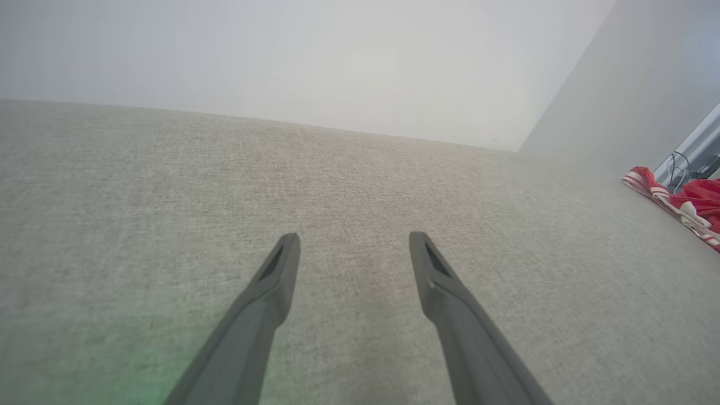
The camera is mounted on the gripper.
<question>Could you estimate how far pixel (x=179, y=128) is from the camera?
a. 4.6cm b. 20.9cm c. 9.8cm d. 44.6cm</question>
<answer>b. 20.9cm</answer>
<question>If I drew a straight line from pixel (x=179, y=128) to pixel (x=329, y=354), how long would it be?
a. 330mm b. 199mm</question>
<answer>b. 199mm</answer>
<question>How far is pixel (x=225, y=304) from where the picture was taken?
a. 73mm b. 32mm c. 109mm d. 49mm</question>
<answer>c. 109mm</answer>
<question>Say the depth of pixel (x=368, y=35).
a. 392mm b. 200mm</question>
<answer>a. 392mm</answer>
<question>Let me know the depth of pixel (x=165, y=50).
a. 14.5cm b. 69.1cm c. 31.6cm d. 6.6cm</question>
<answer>c. 31.6cm</answer>
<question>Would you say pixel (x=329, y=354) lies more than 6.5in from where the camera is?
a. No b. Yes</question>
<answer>a. No</answer>
